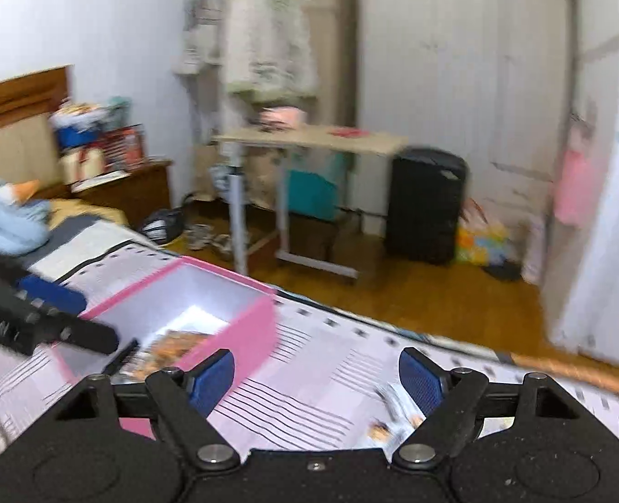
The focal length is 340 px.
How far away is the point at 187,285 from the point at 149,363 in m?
0.199

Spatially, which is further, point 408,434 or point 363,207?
point 363,207

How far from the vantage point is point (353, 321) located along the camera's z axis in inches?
23.29

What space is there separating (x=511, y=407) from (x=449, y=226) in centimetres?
156.1

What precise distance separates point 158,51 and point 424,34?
1391mm

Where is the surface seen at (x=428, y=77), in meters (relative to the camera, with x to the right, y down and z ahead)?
(0.565, -0.855, 1.429)

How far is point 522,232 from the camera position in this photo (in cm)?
155.3

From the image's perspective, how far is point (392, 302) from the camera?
53.90 inches

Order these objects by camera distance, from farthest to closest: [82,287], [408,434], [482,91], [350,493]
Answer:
[482,91], [82,287], [408,434], [350,493]

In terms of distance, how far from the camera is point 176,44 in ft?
5.290

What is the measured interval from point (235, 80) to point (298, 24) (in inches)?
20.32

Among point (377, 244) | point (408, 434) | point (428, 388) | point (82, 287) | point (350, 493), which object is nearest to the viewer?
point (350, 493)

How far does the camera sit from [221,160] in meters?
1.819

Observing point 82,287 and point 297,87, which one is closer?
point 82,287

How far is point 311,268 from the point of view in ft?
5.194

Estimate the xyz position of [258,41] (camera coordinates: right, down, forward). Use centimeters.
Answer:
(-23.0, -95.4, 132.6)

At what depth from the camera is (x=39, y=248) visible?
84.2 cm

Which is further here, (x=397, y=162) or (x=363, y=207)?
(x=363, y=207)

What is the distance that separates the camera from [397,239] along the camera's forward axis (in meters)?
1.643

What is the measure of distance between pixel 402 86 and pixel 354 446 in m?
1.597

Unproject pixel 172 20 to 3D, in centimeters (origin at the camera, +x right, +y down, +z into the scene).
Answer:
(-77.8, -133.7, 151.2)

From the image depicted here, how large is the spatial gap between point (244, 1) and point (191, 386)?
160.0 cm

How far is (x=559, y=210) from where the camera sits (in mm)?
1075
